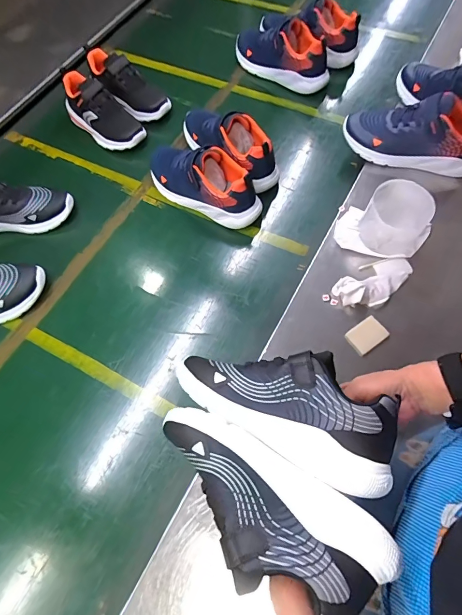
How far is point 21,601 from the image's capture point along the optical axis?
45.4 centimetres

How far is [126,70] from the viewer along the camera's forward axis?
0.771 m

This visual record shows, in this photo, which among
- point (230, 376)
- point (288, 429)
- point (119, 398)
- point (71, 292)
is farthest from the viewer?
point (71, 292)

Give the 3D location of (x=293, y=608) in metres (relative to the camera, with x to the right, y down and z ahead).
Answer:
(0.056, 0.270, 0.328)

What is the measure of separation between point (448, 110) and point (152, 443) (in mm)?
720

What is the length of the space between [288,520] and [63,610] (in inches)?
13.39

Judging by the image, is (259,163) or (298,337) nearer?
(298,337)

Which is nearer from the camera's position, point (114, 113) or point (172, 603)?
point (172, 603)

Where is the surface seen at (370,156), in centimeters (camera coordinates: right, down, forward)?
(26.3, -28.5, 68.9)

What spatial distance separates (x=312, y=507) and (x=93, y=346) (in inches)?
16.51

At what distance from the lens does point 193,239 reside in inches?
27.07

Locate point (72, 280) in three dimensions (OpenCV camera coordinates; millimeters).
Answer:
(-285, -49, 659)

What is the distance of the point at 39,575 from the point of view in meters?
0.466

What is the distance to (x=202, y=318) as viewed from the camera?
0.614 m

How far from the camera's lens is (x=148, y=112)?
79.1cm

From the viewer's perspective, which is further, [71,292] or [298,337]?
[71,292]

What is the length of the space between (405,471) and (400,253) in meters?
0.331

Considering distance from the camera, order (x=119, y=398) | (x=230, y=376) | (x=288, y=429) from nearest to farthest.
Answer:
(x=288, y=429) < (x=230, y=376) < (x=119, y=398)

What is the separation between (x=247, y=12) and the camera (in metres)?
0.997

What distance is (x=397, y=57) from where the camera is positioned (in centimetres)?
87.6

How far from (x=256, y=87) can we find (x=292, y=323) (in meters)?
0.634

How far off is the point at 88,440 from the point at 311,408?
1.148 ft

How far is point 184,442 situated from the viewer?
38.2 cm
